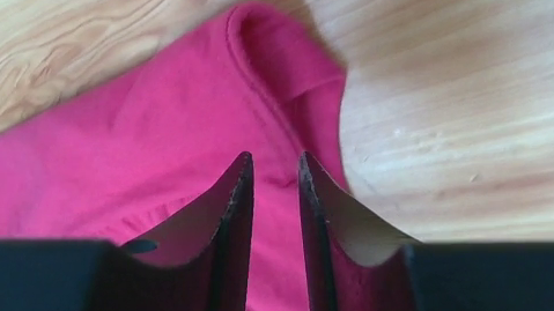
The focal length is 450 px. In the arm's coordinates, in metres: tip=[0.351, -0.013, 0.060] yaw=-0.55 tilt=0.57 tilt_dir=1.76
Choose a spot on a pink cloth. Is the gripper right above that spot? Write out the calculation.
Pink cloth: at (105, 163)
Where the gripper would land: (314, 116)
Gap right in the picture ≈ -0.103 m
Gap up in the picture ≈ -0.041 m
Picture right, in the arm's axes = (cos(yaw), sin(yaw)) = (cos(-0.55), sin(-0.55)) = (0.853, -0.523)
Picture up, in the arm's axes = (-sin(yaw), cos(yaw)) = (0.523, 0.853)
Move = gap right × picture right + gap up × picture up = -0.103 × (0.853, -0.523) + (-0.041) × (0.523, 0.853) = (-0.109, 0.019) m
Target = tip + move = (0.351, -0.013) + (-0.109, 0.019) = (0.242, 0.006) m
Distance to move = √((-0.109)² + 0.019²) = 0.111 m
Lined up (within 0.02 m)? 0.111 ≥ 0.02, so no
